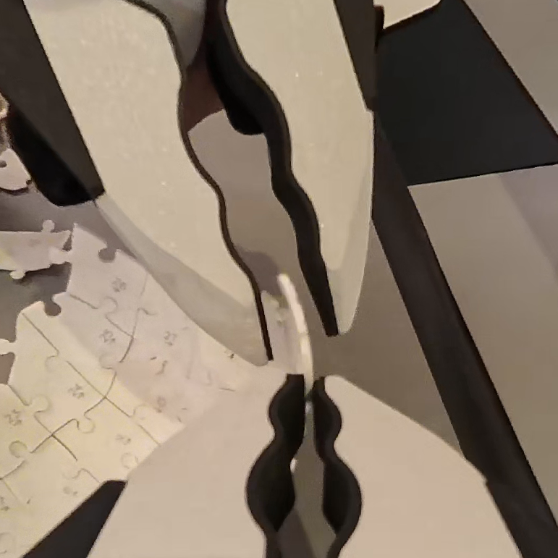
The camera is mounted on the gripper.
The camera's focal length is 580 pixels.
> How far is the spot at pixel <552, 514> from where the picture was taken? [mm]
Looks like 192 millimeters.
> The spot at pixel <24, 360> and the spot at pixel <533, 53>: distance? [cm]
36.3 centimeters or so.
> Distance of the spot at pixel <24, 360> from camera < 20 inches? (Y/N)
Y
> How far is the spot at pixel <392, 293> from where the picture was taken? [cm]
Roughly 27.3 centimeters from the viewpoint.
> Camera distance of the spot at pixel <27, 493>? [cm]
I'd estimate 18.1 centimeters.
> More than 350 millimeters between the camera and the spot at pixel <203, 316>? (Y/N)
N
